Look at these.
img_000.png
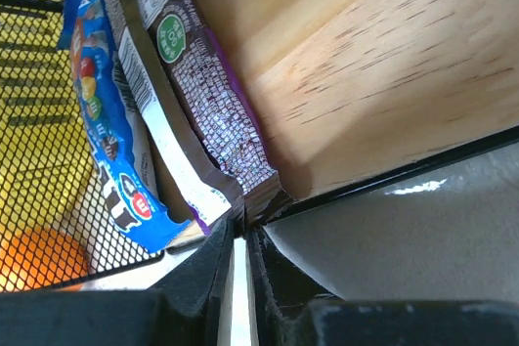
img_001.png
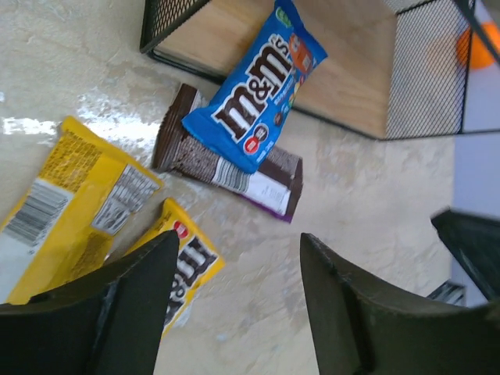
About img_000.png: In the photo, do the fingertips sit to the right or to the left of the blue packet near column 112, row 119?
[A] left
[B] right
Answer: [B]
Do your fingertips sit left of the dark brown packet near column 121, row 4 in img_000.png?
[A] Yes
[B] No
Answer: [B]
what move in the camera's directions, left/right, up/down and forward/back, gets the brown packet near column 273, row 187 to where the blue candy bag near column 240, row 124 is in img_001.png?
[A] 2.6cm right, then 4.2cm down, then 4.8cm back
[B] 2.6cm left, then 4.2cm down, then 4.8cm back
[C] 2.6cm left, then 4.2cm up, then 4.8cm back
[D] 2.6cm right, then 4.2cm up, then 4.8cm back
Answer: [C]
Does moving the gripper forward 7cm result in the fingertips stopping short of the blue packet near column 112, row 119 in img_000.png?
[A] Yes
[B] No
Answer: [B]
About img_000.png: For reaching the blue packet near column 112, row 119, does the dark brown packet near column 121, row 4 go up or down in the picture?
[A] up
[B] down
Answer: [B]
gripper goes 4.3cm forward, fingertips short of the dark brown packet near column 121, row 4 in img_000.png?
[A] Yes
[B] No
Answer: [A]
